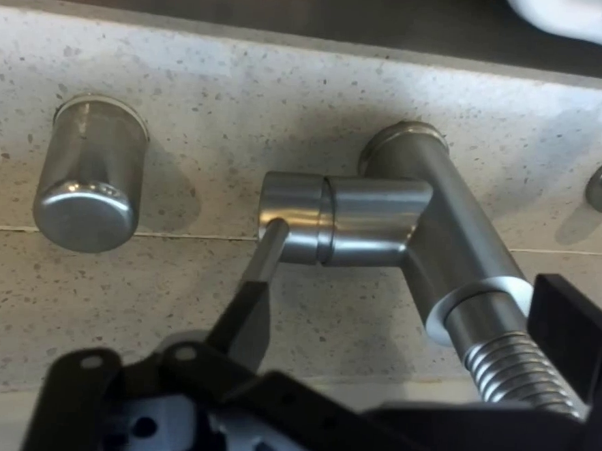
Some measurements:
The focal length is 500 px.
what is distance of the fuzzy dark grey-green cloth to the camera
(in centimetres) No fuzzy dark grey-green cloth in this image.
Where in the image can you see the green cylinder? Green cylinder not visible.
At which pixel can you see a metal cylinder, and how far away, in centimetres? (88, 178), 20.7 cm
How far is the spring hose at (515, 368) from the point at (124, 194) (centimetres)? 16.9 cm.
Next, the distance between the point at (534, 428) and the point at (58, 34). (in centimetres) 23.5 cm.
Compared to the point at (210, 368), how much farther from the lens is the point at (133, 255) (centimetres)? 18.7 cm.
